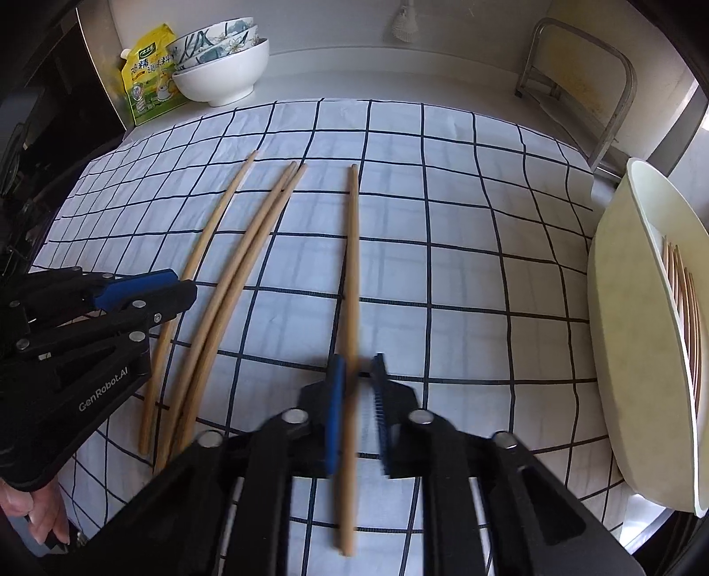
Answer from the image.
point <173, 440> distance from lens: 4 in
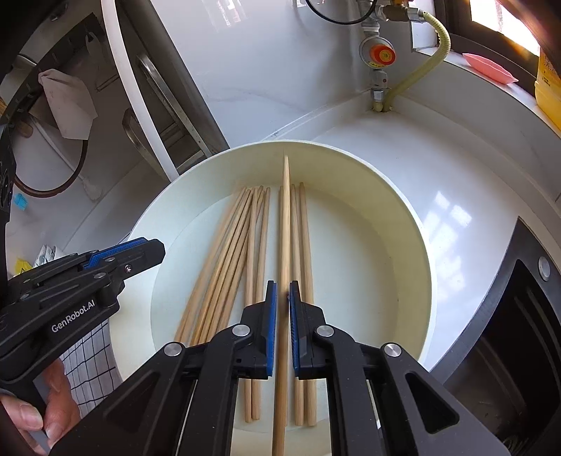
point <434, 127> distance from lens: 10 in
